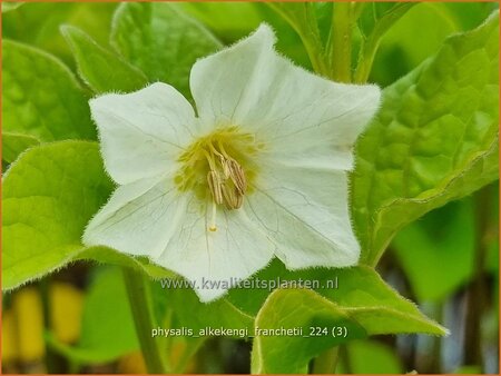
The true length of the flower petal at 282,100, not its pixel size, is 0.5 in.
The white flower appears at a camera distance of 4.4 in.
The segment joining the green leaf at 439,250 and the white flower at 233,168 has a length of 1.9 in.
Between the green leaf at 439,250 and the flower center, the more distant from the lens is the green leaf.
Physically, the white flower is about 0.9 in in length.
